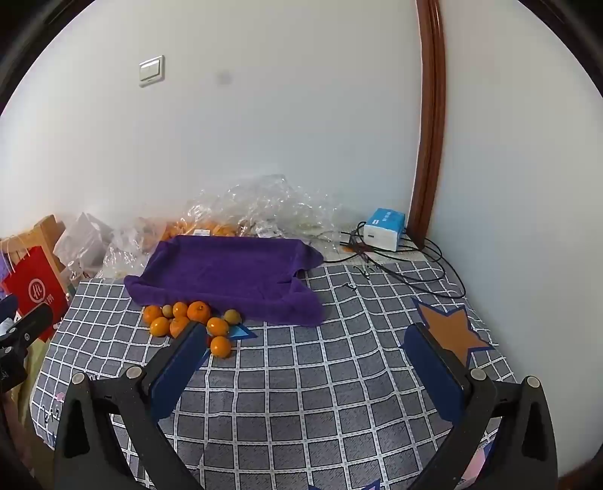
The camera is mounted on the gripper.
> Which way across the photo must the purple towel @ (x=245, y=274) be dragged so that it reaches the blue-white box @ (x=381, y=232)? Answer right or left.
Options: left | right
right
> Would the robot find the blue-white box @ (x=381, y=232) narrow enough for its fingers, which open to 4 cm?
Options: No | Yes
No
